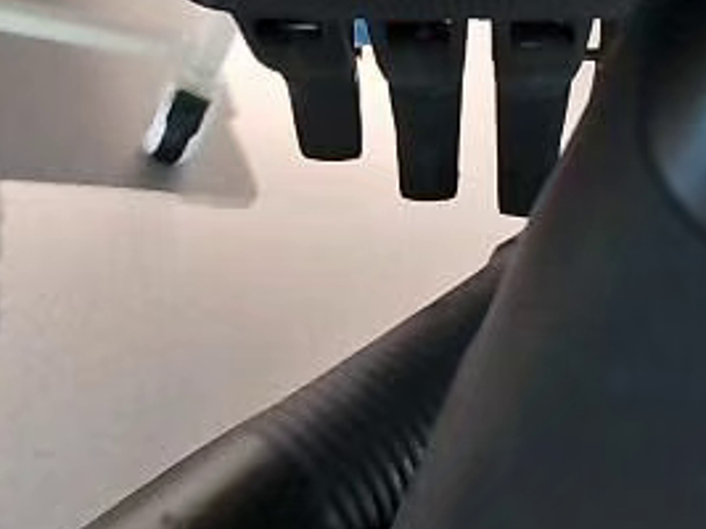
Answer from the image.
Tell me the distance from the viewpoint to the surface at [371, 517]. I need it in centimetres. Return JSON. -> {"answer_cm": 9.0}
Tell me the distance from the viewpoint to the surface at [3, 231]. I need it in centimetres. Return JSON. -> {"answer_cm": 89.7}
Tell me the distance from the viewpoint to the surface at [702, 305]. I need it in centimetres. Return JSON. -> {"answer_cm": 5.0}
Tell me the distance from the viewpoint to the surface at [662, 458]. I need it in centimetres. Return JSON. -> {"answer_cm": 5.5}
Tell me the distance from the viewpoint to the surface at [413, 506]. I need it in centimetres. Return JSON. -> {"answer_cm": 7.0}
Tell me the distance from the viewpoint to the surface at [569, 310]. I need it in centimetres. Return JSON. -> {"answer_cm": 5.5}
